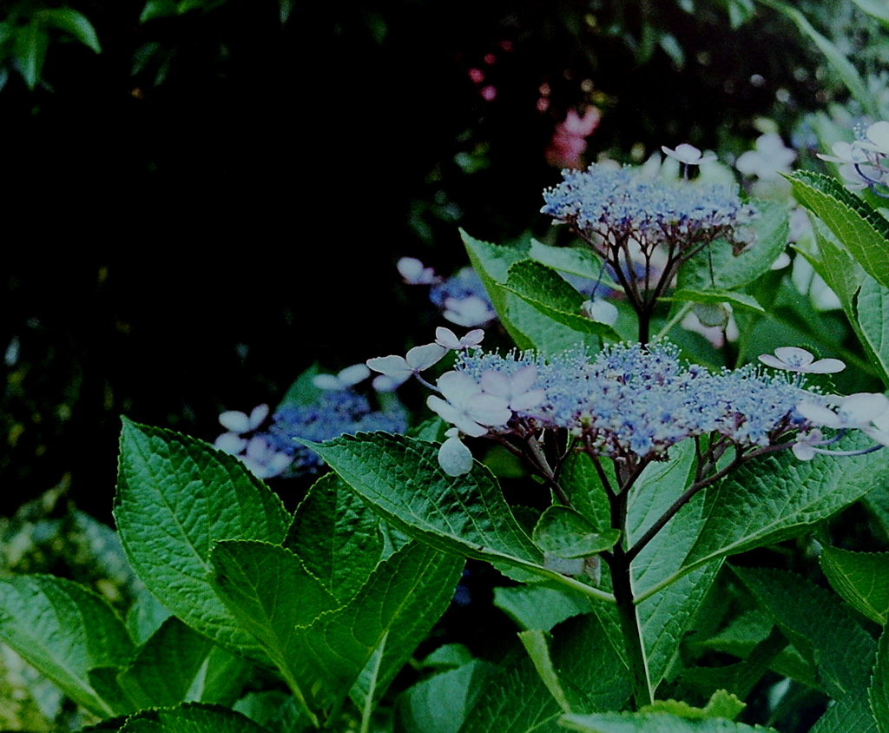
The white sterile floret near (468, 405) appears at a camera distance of 42.8cm.
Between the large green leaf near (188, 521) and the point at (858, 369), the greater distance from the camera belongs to the point at (858, 369).
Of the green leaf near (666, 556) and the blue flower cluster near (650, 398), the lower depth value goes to the blue flower cluster.
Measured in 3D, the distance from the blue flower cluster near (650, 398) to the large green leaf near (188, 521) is 21.7cm.
